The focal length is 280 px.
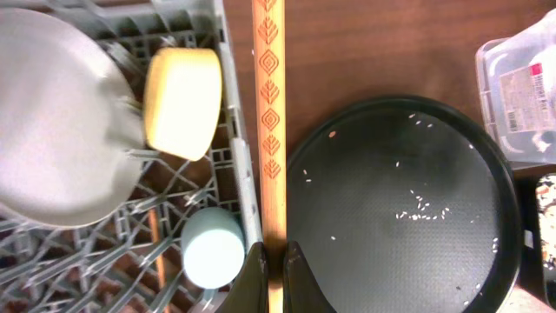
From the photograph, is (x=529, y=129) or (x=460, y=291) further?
(x=460, y=291)

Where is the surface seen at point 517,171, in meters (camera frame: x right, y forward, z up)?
(0.355, 0.415, -0.022)

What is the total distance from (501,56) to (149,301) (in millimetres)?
565

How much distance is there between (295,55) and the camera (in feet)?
1.279

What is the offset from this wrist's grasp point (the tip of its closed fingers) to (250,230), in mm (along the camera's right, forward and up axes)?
(-26, 181, -38)

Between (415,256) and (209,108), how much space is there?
344 millimetres

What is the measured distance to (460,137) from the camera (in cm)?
40.3

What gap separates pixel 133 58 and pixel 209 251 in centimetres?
23.2

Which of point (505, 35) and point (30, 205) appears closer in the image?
point (30, 205)

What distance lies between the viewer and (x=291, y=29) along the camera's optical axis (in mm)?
389

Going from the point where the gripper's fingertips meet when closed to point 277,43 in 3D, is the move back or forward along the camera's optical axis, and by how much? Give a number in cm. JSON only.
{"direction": "back", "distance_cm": 1.8}

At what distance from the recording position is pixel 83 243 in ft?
1.126

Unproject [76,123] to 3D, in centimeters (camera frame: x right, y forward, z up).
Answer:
(-20.1, 27.8, 3.4)

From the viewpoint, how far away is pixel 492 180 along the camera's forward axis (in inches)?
16.02

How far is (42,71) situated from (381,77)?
0.391m

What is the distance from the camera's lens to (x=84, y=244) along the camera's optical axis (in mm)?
344

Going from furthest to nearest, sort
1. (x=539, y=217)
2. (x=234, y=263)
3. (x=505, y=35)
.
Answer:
1. (x=505, y=35)
2. (x=539, y=217)
3. (x=234, y=263)

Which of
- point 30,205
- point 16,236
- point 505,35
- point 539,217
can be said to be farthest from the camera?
point 505,35

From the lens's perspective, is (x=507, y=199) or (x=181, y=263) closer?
(x=181, y=263)

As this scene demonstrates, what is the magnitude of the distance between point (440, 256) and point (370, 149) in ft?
0.602

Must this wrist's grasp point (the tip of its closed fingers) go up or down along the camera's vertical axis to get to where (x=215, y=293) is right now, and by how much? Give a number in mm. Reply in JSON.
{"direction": "down", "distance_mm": 109}

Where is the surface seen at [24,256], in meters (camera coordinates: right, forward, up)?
(-0.304, 0.335, -0.118)

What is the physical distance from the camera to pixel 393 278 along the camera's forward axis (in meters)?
0.390

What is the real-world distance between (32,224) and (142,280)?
0.185 meters

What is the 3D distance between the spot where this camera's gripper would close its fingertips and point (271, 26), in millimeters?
72

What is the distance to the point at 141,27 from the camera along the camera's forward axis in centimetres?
34.0

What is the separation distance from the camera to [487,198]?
40.6 cm
